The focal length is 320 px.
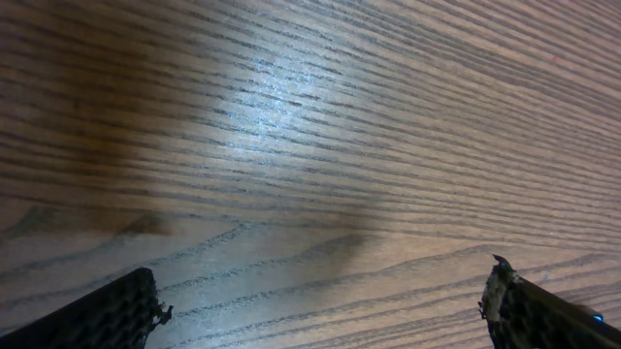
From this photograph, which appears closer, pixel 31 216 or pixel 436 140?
pixel 31 216

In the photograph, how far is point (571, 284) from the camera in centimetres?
20.7

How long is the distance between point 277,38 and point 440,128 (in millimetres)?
81

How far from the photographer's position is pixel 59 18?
3.52 inches

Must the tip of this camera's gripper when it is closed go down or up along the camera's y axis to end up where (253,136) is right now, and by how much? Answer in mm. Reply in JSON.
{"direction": "up", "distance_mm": 48}

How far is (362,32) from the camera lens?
0.391 feet

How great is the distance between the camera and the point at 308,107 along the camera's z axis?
11.9cm

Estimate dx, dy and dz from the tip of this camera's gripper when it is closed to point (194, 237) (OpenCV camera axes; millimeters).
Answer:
(-43, -11, 22)

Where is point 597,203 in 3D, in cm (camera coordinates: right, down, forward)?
(17.8, 1.7, 19.4)

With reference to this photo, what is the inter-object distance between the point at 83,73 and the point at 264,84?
5.5 centimetres

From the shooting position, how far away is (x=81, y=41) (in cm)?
9.2

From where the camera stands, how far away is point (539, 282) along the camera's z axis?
0.194 metres

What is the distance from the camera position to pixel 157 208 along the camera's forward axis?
0.111m

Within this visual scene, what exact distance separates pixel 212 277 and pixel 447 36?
0.453 ft

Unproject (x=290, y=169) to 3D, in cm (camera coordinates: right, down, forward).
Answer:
(-0.8, -0.3, 12.3)

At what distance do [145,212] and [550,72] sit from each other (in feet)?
0.637

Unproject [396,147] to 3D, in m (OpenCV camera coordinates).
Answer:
(0.037, -0.012, 0.137)

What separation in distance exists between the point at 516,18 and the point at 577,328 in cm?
13.5

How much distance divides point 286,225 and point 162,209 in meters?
0.047

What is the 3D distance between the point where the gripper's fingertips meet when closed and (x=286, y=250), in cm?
3.7

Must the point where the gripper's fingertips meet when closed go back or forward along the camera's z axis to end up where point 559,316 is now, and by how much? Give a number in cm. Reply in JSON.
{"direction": "back", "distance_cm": 3.1}

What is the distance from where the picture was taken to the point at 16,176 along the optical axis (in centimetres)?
9.5

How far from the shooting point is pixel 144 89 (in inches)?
3.96

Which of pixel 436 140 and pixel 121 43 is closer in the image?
pixel 121 43
